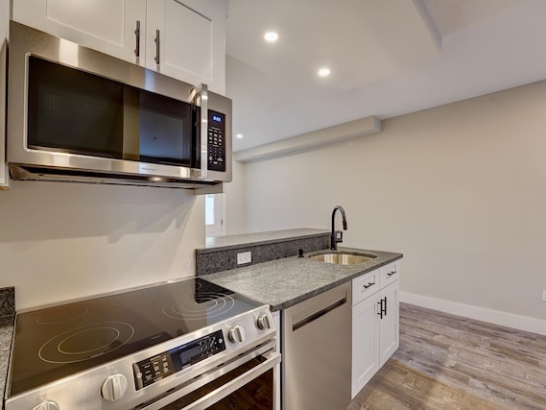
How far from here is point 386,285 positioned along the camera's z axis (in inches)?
81.3

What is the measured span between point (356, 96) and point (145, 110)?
263 cm

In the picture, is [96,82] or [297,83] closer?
[96,82]

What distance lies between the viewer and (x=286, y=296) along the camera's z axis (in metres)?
1.24

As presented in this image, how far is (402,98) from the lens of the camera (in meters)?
3.11

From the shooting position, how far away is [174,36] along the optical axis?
1.30 metres

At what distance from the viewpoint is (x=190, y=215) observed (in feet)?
5.22

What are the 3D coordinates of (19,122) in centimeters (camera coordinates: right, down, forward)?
(-78, -25, 81)

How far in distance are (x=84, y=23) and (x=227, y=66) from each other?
1.52m

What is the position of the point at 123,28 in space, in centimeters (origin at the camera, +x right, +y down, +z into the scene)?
(-64, -75, 112)

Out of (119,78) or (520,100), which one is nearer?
(119,78)

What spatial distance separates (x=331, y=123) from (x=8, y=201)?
3747 millimetres

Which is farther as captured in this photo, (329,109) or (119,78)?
(329,109)

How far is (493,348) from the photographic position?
243cm

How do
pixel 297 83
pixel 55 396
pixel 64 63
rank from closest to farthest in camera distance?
1. pixel 55 396
2. pixel 64 63
3. pixel 297 83

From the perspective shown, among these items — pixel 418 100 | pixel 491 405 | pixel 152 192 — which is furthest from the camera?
pixel 418 100

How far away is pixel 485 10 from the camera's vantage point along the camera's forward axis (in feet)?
5.56

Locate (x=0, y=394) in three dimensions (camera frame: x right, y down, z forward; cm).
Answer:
(-62, 43, 60)

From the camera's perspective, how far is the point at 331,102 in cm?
324

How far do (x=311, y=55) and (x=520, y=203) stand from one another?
2710 mm

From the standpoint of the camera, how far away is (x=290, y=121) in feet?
13.0

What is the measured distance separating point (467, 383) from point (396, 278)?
843 millimetres

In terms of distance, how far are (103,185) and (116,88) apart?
1.64 ft
